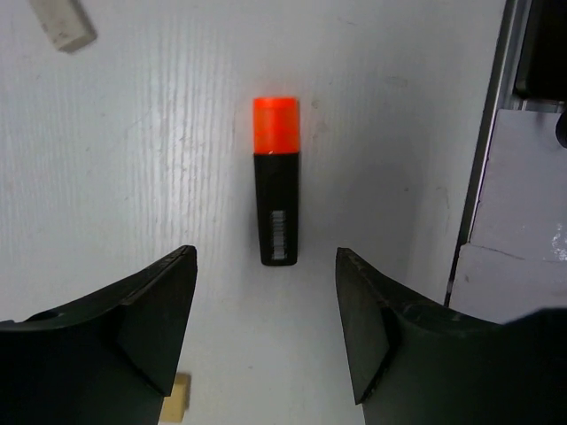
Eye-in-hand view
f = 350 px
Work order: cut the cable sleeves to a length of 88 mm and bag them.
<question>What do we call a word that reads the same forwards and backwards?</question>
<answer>A word that reads the same both ways is called a palindrome.</answer>
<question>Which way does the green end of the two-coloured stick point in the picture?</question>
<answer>That end is orange; it points up.</answer>
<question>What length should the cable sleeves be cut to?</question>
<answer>The cable sleeves should be cut to 88 mm.</answer>
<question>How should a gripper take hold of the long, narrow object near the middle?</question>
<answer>Gently, across its narrow width.</answer>
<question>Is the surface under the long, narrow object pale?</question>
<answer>Yes, it is lying on a pale surface.</answer>
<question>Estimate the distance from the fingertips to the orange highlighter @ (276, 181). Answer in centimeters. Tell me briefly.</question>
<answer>Looks like 7.1 cm.</answer>
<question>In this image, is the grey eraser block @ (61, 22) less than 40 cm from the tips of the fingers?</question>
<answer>yes</answer>
